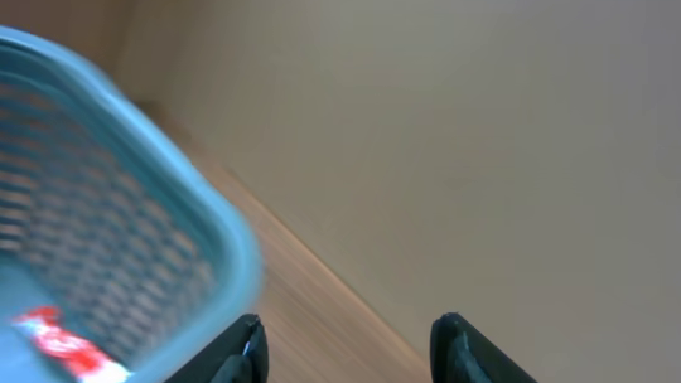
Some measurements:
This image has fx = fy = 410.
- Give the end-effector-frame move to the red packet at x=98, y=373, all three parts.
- Travel 0.248 m to the left, 0.260 m down and 0.203 m forward.
